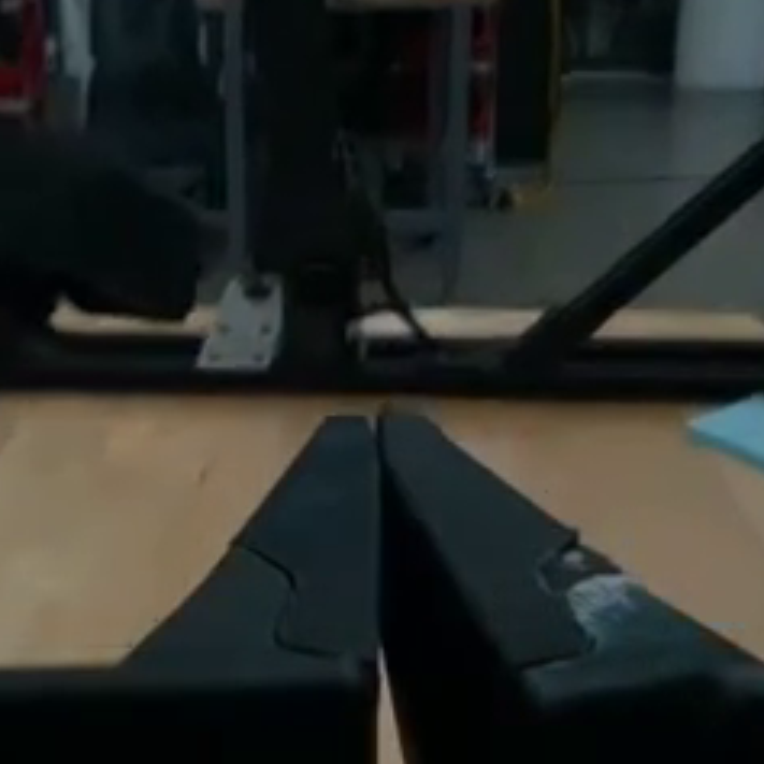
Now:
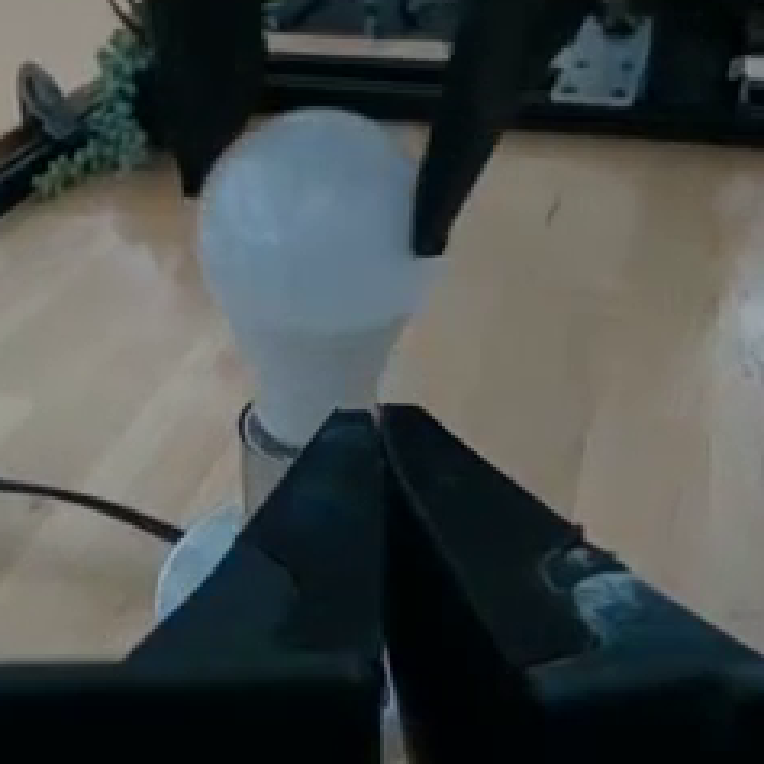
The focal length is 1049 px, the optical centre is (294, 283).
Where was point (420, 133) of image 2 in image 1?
[79, 404]
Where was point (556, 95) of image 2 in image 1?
[202, 362]
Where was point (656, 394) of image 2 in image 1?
hidden
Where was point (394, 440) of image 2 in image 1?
on the gripper
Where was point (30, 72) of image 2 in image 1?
out of view
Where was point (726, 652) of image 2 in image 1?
on the gripper
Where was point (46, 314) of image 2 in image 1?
out of view
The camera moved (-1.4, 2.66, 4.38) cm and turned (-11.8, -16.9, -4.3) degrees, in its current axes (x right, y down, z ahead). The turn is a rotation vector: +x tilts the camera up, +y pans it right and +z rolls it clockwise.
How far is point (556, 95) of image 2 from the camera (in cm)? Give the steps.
Match in image 1: (202, 362)
Lens distortion: small
Without the rotation = (202, 362) rotated by (11.8, 16.9, 4.3) degrees = (519, 148)
Disparity in y = 148 - 95 = 53 px
Pixels from centre = 148 - 283 = -135 px
Depth = (focal length * move down - pixels from centre * move ahead) / disparity = (1049 * 2.66 - (-135) * 4.38) / 53 = (2790.34 - (-591.3)) / 53 = 3381.64 / 53 = 63.8 cm
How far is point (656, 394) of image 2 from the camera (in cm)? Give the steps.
Match in image 1: hidden, so can't triangulate
Depth by eye: about 40.7 cm
